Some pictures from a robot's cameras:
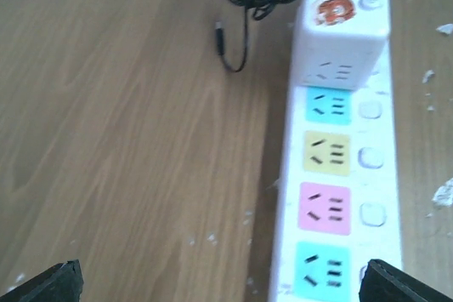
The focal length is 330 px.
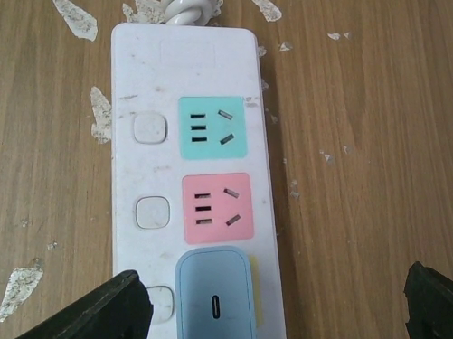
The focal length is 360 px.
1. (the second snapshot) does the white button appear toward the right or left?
left
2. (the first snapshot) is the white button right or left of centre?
right
